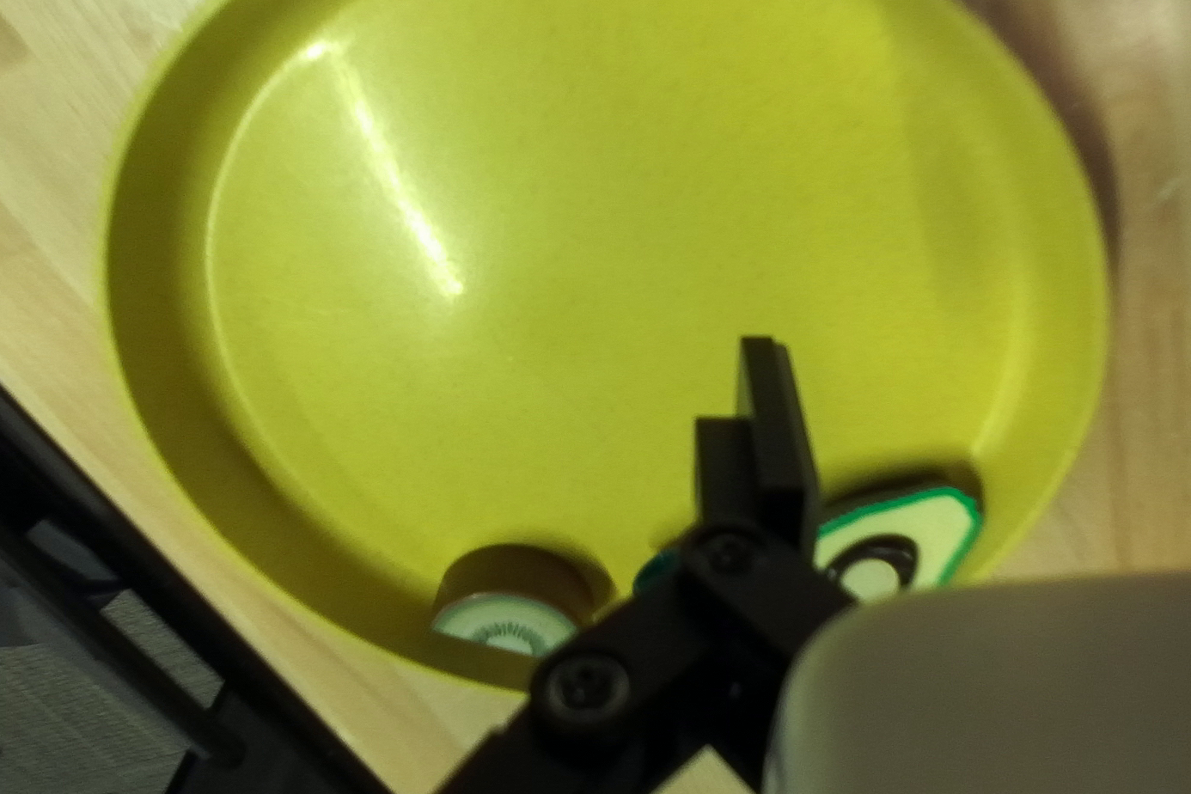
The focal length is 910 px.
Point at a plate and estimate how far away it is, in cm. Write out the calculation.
Pixel: (539, 163)
Edges: (110, 314), (1108, 314)
Apparent size = 1108 - 110 = 998 px
True size ≈ 24.6 cm
Depth = focal length · true size / apparent size = 910 · 24.6 / 998 = 22.4 cm
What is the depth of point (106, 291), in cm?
22.0
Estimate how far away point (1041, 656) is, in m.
0.071
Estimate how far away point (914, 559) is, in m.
0.267
